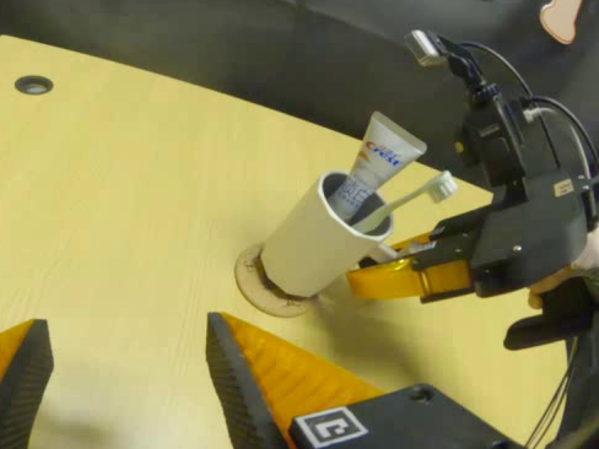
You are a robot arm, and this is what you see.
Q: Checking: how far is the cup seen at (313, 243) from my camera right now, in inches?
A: roughly 14.5 inches
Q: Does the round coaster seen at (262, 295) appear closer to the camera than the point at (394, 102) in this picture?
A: yep
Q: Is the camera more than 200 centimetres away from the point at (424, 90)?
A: nope
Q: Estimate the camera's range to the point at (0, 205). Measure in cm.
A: roughly 33.2 centimetres
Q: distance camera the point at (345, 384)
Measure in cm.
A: roughly 11.8 centimetres
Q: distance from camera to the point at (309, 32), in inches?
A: roughly 29.3 inches
